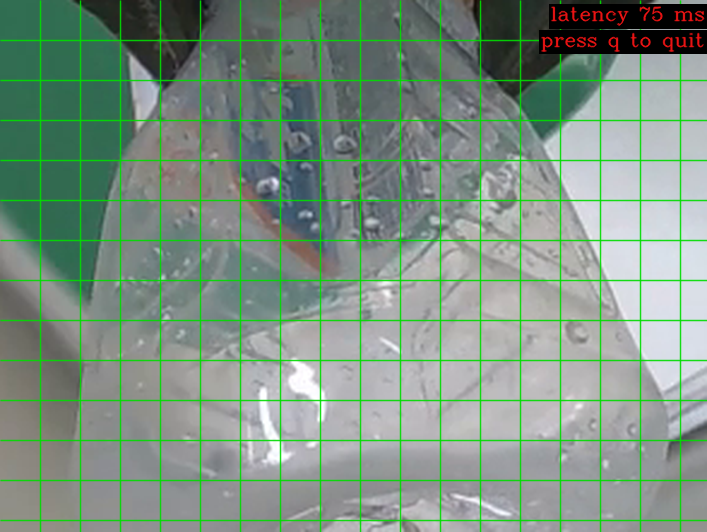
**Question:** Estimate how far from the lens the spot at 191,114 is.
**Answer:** Maybe 13.3 cm.

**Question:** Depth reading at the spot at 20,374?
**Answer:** Somewhere near 63.6 cm.

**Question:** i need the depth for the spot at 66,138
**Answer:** It's roughly 30.8 cm from the lens.

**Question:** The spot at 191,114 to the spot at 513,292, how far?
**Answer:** Roughly 5.4 cm.

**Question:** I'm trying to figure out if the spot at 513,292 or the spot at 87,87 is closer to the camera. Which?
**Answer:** Closer: the spot at 513,292

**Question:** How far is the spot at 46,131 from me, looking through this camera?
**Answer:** The spot at 46,131 sits about 30.4 cm away.

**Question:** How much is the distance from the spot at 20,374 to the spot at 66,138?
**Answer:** roughly 37.2 cm

